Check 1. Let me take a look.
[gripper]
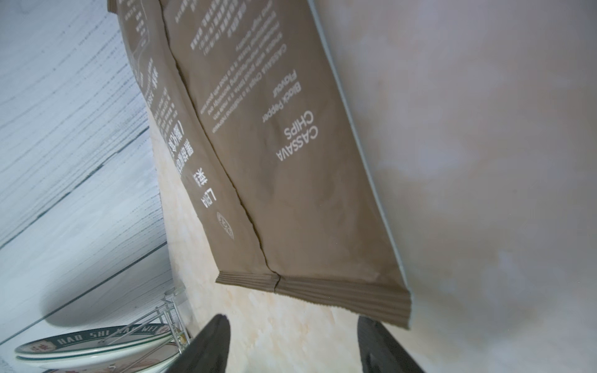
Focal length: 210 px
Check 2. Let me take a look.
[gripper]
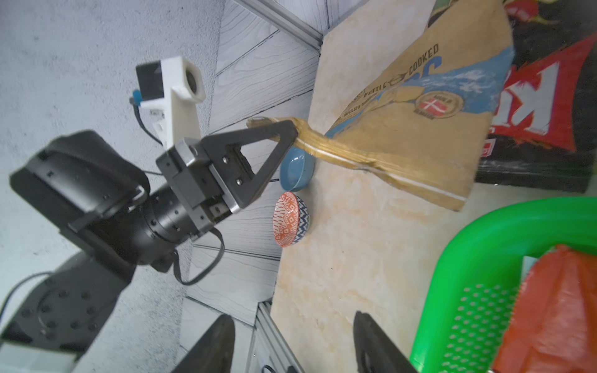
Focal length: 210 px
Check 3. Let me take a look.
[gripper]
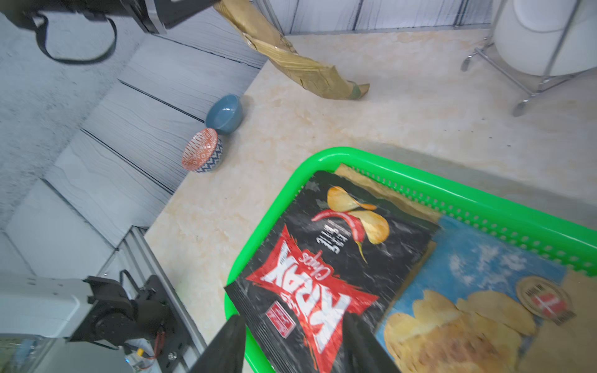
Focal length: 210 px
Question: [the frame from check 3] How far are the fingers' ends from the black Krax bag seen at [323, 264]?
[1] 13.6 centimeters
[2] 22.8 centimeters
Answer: 1

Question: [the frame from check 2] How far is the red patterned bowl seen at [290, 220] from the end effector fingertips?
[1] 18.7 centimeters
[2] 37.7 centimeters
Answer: 2

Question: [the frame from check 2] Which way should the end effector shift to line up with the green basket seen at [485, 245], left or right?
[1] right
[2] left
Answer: 1

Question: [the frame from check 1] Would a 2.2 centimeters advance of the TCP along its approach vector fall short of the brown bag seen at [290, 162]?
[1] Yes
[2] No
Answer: 1

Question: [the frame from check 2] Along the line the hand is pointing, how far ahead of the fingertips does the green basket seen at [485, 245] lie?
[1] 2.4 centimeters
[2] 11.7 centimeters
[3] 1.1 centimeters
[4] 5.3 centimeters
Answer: 4

